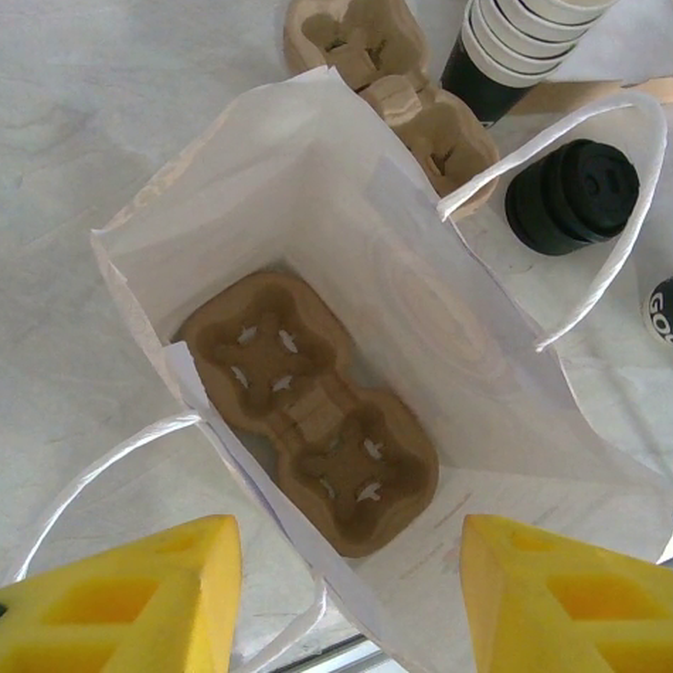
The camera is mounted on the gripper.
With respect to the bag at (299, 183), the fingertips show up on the right side of the frame.
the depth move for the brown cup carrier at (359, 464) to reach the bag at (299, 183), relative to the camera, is closer
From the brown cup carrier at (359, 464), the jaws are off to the left as seen in the photo.
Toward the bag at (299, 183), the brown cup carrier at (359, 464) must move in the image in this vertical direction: up.
